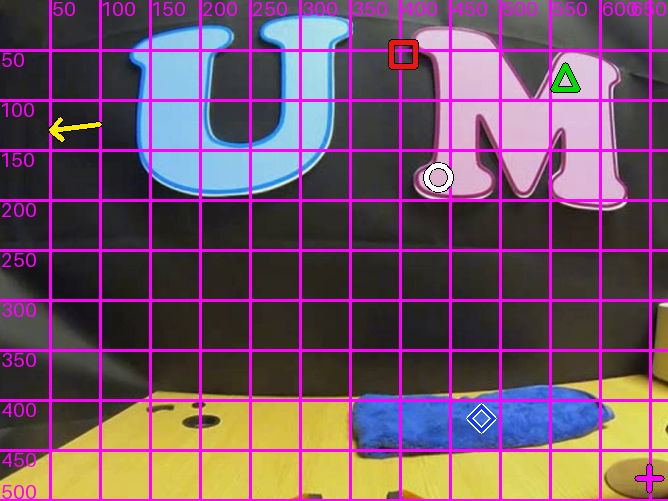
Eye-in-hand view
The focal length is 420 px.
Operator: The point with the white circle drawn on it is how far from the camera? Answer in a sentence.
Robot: Looking through the camera, the point with the white circle drawn on it is about 22.8 inches away.
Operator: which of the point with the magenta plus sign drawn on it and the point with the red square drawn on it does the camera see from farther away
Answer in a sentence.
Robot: Of the point with the magenta plus sign drawn on it and the point with the red square drawn on it, the one with the larger depth is the point with the red square drawn on it.
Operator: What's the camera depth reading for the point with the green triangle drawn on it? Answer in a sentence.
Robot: Looking through the camera, the point with the green triangle drawn on it is about 22.0 inches away.
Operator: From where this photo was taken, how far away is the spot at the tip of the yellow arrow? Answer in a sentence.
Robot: The range from the camera to the spot at the tip of the yellow arrow is 21.8 inches.
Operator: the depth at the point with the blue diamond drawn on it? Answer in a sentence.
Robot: The distance between the camera and the point with the blue diamond drawn on it comes out to 17.8 inches.
